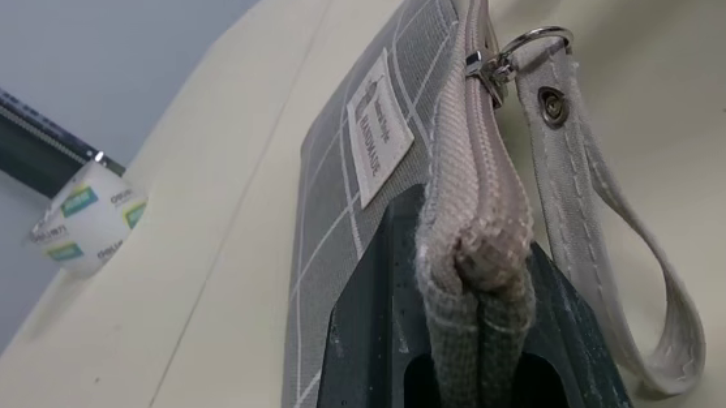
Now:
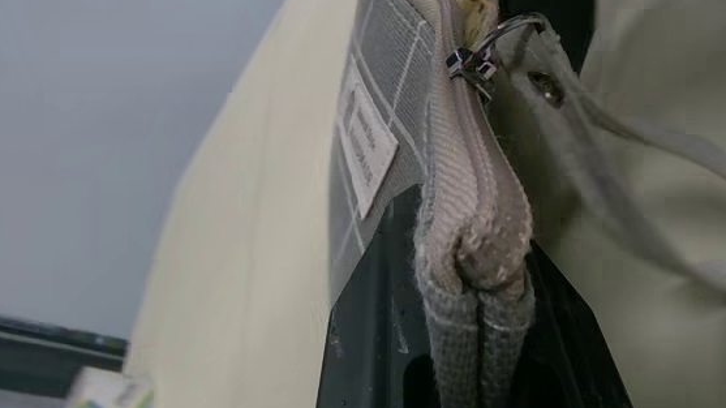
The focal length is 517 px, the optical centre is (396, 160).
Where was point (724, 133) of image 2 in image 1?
out of view
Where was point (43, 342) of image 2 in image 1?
[49, 139]
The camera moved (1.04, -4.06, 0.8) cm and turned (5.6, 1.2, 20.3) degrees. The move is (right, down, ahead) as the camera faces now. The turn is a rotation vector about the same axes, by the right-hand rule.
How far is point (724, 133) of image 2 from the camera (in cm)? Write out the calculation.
In image 1: out of view, so can't triangulate
Estimated depth ≈ 10.7 cm
